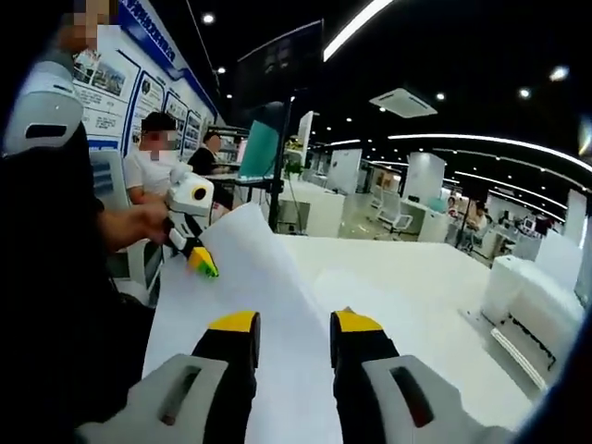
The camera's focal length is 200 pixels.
Question: Which is nearer in depth, the stand at x=277, y=186 or the surface at x=304, y=213? Answer in a sentence.
Answer: From the camera's viewpoint, the closer of the stand at x=277, y=186 and the surface at x=304, y=213 is the stand at x=277, y=186.

Question: Depth estimate for the surface at x=180, y=117, please. Answer in a sentence.
Answer: The surface at x=180, y=117 lies at roughly 2.40 m from the camera.

Question: Find the distance between the stand at x=277, y=186 and the surface at x=180, y=117. Answer in a sentence.
Answer: The segment joining the stand at x=277, y=186 and the surface at x=180, y=117 has a length of 2.79 m.

Question: What is the Euclidean distance between the surface at x=405, y=349 and the surface at x=424, y=133? Answer in a sentence.
Answer: The surface at x=405, y=349 and the surface at x=424, y=133 are 5.11 m apart.

Question: Which one is closer up, the surface at x=302, y=273 or the surface at x=405, y=349? Answer in a sentence.
Answer: From the camera's viewpoint, the closer of the surface at x=302, y=273 and the surface at x=405, y=349 is the surface at x=405, y=349.

Question: Quick one: depth of the surface at x=424, y=133? Answer in a sentence.
Answer: The photo places the surface at x=424, y=133 at a depth of 3.60 m.

